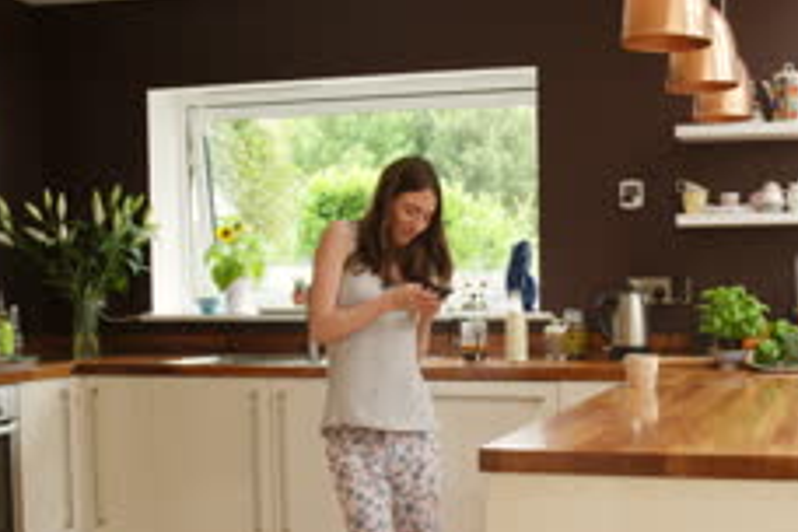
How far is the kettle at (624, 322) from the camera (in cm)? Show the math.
Opposite edges: (622, 287), (622, 355)
Physical size ≈ 23.0 cm
Size in the image = 355 - 287 = 68 px
Focal length ≈ 1290 px
Distance = focal length × physical size / size in the image = 1290 × 23.0 / 68 = 436.3 cm
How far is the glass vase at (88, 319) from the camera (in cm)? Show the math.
Opposite edges: (88, 288), (88, 359)
Physical size ≈ 25.8 cm
Size in the image = 359 - 288 = 71 px
Distance = focal length × physical size / size in the image = 1290 × 25.8 / 71 = 468.8 cm
